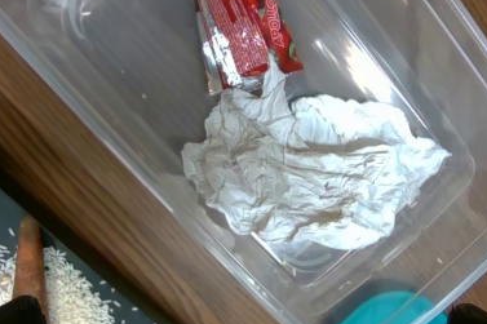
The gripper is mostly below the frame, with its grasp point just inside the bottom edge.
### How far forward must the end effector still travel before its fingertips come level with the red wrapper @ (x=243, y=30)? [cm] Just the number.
21.3

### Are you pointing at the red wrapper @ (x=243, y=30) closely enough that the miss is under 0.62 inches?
No.

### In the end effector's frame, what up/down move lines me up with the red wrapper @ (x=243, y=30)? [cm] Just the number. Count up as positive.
3.5

